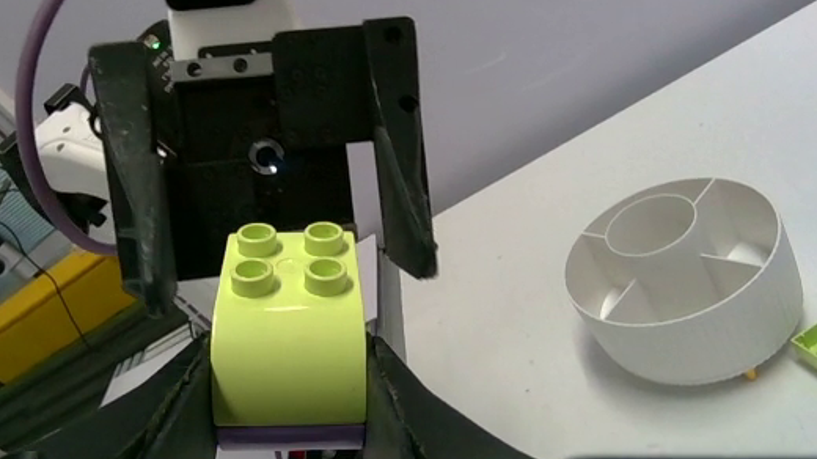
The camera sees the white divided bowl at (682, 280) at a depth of 43 centimeters.
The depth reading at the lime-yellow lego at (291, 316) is 13 centimeters.
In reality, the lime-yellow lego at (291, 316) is 3 centimeters wide.
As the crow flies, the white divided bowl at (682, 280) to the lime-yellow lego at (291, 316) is 40 centimeters.
